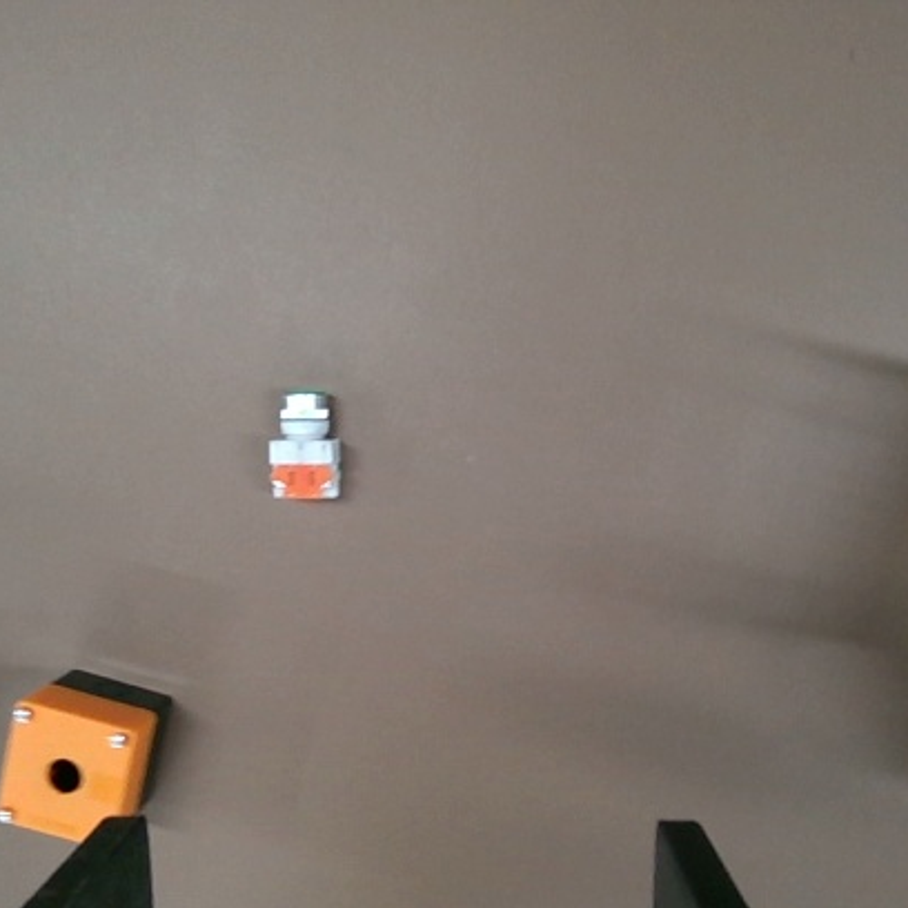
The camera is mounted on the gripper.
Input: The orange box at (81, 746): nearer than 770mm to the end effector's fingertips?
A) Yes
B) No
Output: A
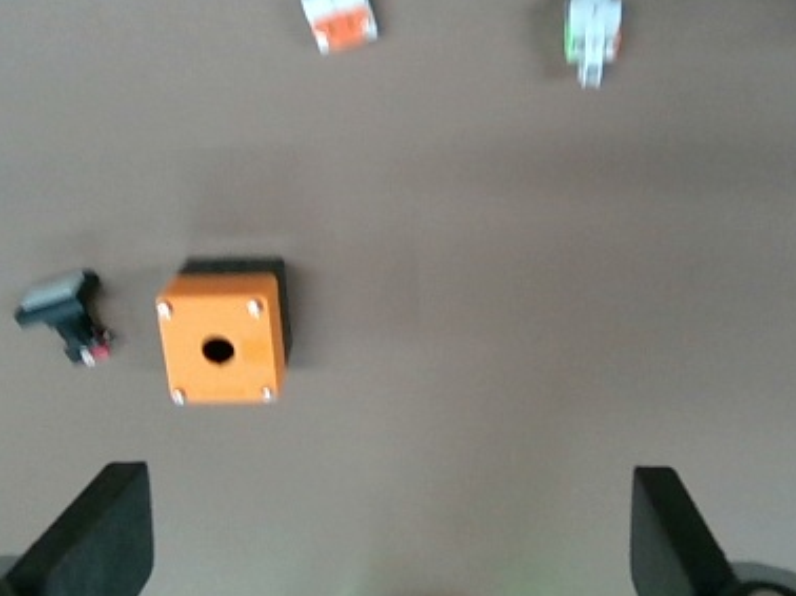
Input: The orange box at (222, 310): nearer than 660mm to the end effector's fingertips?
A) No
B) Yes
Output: B
